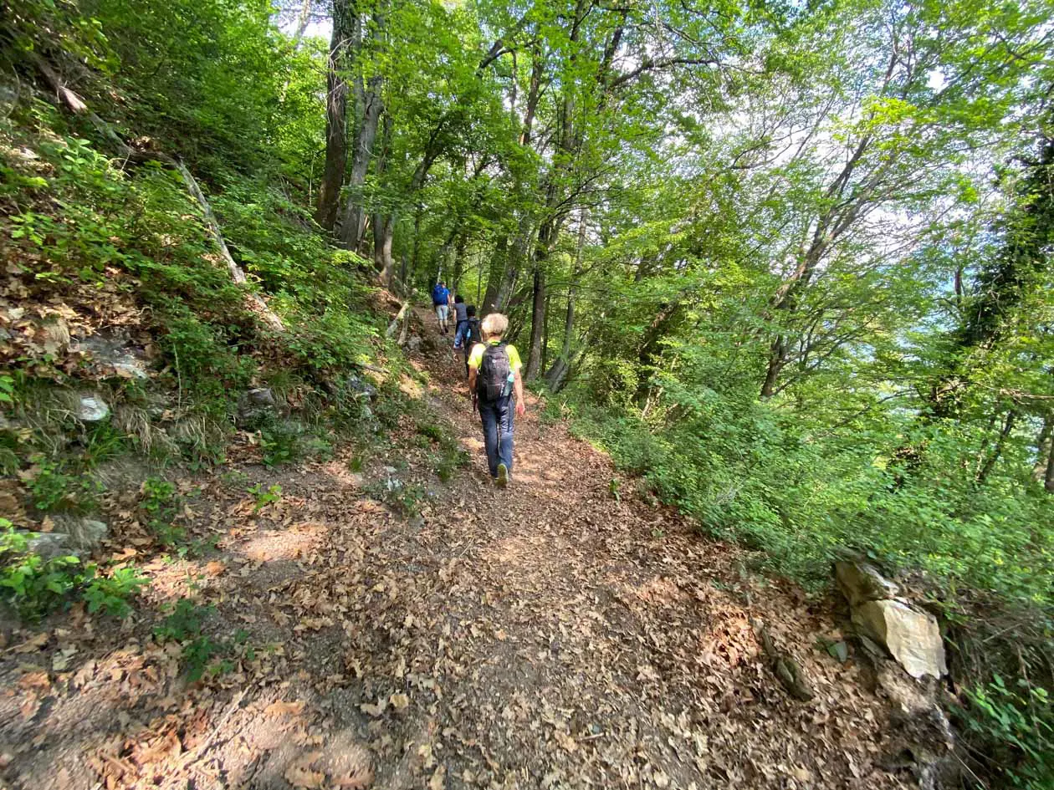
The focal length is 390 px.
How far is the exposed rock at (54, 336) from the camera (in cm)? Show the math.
Edges: (55, 315), (55, 353)
Real size ≈ 27.6 cm
Size in pixels = 353 - 315 = 38 px
Depth = focal length × real size / size in pixels = 390 × 27.6 / 38 = 283.3 cm
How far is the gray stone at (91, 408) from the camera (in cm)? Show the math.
Edges: (78, 410), (110, 410)
Real size ≈ 23.5 cm
Size in pixels = 110 - 78 = 32 px
Depth = focal length × real size / size in pixels = 390 × 23.5 / 32 = 286.4 cm
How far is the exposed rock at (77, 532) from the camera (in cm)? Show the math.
Edges: (53, 531), (109, 532)
Real size ≈ 33.7 cm
Size in pixels = √((109 - 53)² + (532 - 531)²) = 56 px
Depth = focal length × real size / size in pixels = 390 × 33.7 / 56 = 234.7 cm
